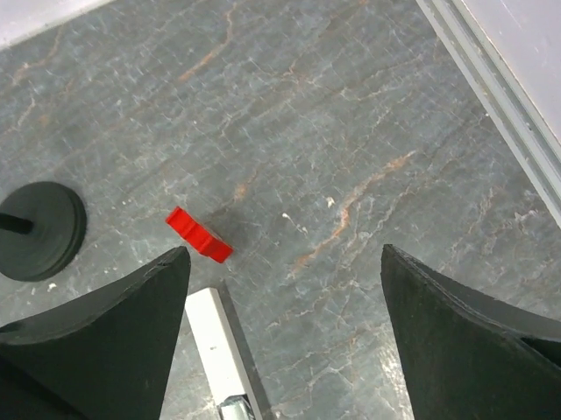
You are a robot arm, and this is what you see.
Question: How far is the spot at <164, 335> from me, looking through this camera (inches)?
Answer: 4.7 in.

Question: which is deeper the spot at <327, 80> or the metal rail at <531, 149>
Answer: The spot at <327, 80>.

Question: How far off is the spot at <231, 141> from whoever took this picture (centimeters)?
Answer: 42.5 cm.

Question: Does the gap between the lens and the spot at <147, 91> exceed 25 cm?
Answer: Yes.

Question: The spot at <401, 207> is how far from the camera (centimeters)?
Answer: 37.3 cm.

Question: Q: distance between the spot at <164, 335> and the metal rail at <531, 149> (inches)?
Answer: 15.3 in.

